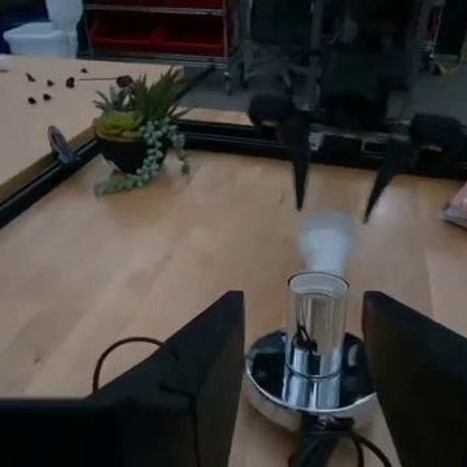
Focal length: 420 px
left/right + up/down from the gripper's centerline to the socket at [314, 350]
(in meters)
right 0.023m; down 0.109m
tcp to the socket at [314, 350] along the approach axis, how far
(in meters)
roughly 0.138m
